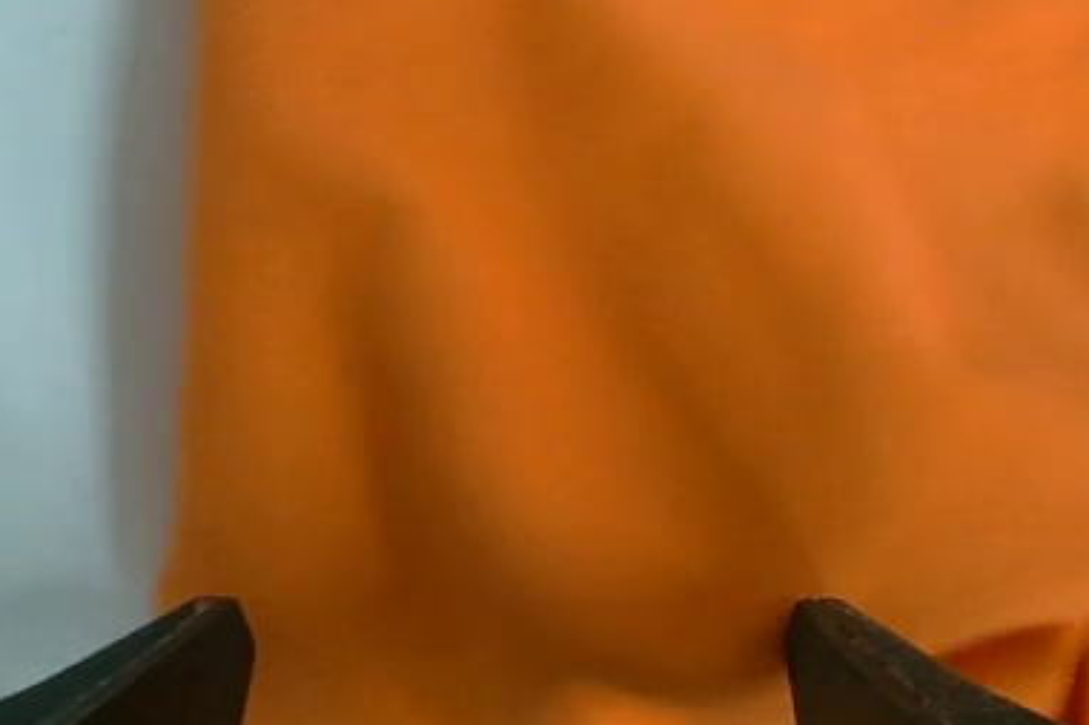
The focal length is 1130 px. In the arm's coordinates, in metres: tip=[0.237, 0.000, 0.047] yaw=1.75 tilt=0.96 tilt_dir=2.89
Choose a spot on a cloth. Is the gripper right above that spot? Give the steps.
Cloth: pixel (749, 204)
Spot straight below the gripper: (435, 596)
Offset right in the picture ≈ 0.048 m
Offset up in the picture ≈ 0.060 m
Picture right, in the arm's axes = (cos(yaw), sin(yaw)) = (cos(1.75), sin(1.75)) = (-0.178, 0.984)
Picture up, in the arm's axes = (-sin(yaw), cos(yaw)) = (-0.984, -0.178)
Move = offset right · picture right + offset up · picture up = 0.048 · (-0.178, 0.984) + 0.060 · (-0.984, -0.178) = (-0.068, 0.037) m
Goal = tip + move = (0.237, 0.000) + (-0.068, 0.037) = (0.169, 0.037) m
Length of the move = √((-0.068)² + 0.037²) = 0.077 m
Lined up (within 0.02 m)? 0.077 ≥ 0.02, so no
